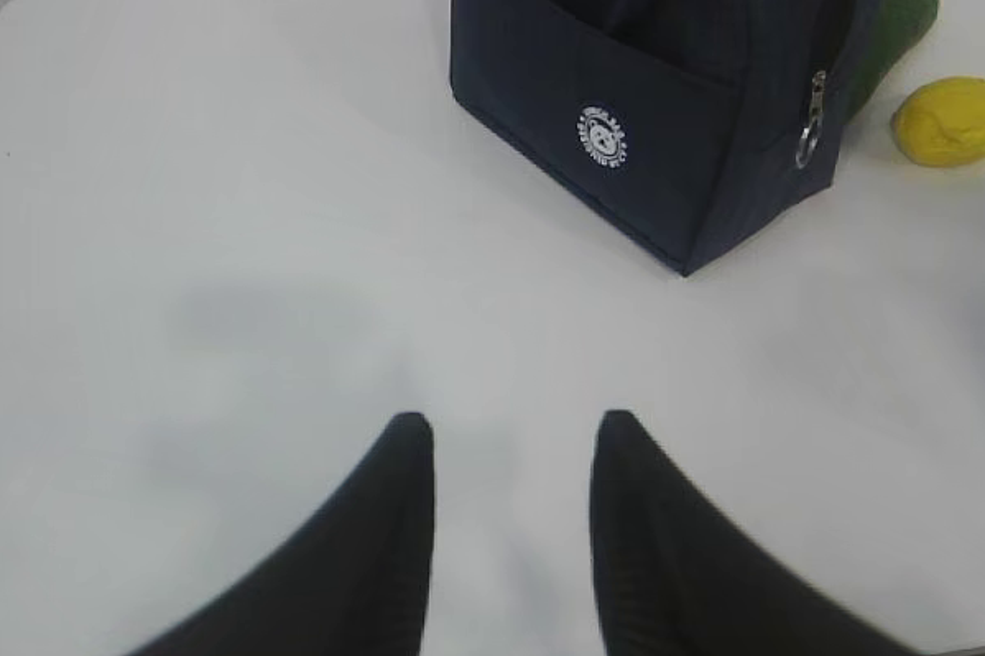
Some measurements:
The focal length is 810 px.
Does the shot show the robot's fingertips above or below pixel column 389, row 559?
above

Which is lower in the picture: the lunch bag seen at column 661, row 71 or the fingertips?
the fingertips

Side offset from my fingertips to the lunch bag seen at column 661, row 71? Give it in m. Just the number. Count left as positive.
-0.070

